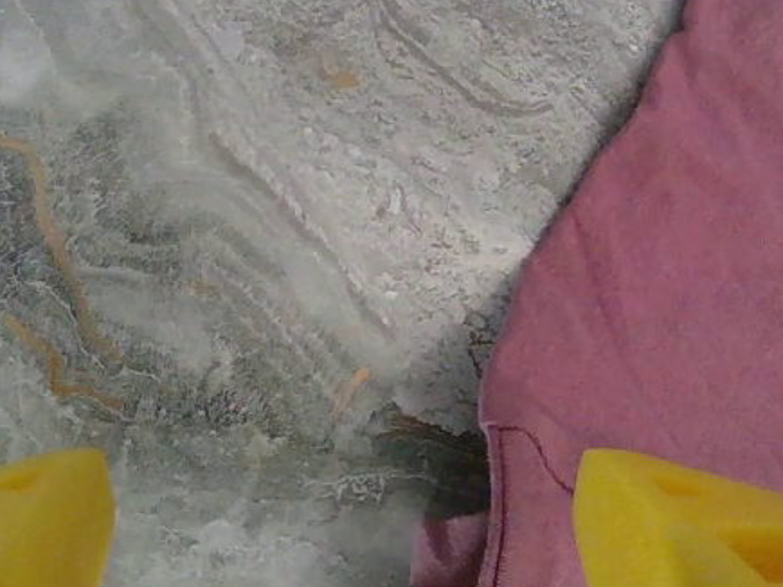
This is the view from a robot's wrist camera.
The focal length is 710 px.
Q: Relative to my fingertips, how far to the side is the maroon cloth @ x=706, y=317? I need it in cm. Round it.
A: 9 cm right.
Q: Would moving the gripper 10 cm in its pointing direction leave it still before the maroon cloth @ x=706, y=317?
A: No.
